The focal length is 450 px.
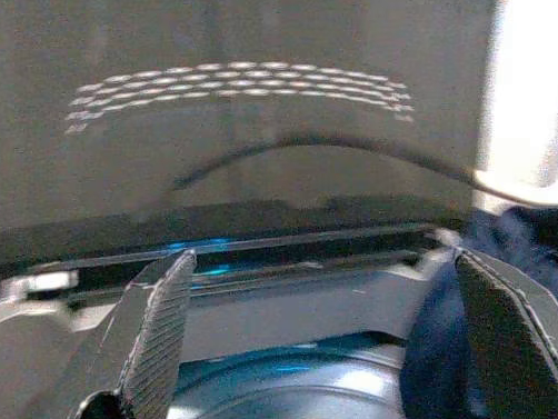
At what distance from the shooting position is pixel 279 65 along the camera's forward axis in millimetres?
344

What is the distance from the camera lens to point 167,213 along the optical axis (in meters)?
0.355

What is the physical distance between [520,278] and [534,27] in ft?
2.035

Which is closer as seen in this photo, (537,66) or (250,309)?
(250,309)

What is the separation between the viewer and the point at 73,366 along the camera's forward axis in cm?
7.0

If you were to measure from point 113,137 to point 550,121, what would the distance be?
582mm

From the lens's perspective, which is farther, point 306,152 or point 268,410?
point 268,410

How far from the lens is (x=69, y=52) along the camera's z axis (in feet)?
0.952

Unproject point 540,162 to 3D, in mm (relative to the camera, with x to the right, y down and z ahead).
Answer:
(365, -65, 635)

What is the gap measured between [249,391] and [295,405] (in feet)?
0.164

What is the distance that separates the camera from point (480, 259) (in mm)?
100

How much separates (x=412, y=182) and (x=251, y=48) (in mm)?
192

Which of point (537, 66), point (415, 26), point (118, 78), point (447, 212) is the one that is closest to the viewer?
point (118, 78)

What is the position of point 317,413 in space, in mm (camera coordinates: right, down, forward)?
(39, 211, 466)

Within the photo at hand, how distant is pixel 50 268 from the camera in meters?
0.322

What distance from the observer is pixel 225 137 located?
35.0cm

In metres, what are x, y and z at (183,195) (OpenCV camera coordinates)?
(-0.075, -0.012, 0.355)

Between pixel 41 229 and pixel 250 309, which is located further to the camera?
pixel 250 309

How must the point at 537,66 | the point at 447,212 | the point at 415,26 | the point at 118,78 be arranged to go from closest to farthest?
the point at 118,78 → the point at 415,26 → the point at 447,212 → the point at 537,66

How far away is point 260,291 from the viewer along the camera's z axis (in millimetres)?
383

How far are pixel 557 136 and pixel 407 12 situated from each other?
15.68 inches

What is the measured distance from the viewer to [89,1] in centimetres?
28.5

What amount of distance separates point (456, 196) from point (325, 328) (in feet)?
0.575
